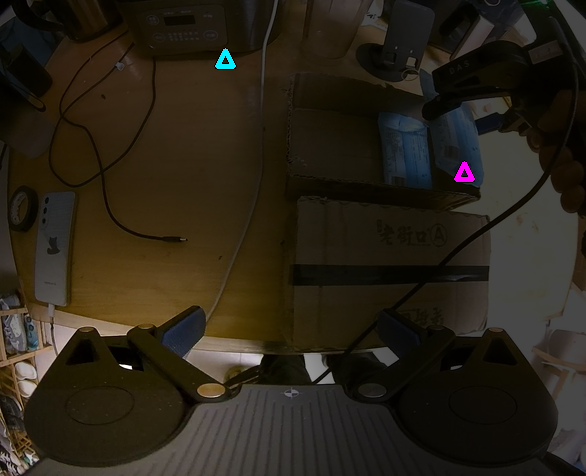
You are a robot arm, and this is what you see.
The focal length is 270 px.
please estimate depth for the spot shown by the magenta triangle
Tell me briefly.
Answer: It's roughly 21.8 centimetres from the lens.
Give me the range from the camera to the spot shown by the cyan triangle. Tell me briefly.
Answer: It's about 32.4 centimetres away.
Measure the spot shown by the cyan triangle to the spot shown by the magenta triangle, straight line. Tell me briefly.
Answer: ~35.1 centimetres
